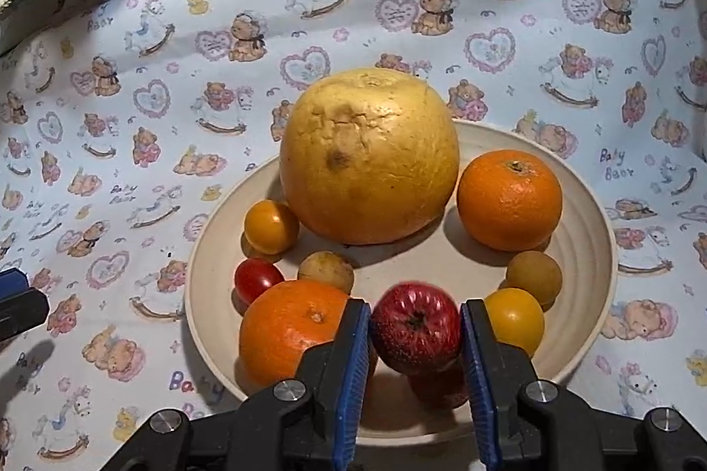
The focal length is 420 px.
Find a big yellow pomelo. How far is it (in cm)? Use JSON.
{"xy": [368, 151], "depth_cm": 16.2}
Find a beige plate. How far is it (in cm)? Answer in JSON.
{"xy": [440, 255], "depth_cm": 19.6}
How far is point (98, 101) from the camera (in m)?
0.266
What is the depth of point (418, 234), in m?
0.206
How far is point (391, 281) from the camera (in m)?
0.186
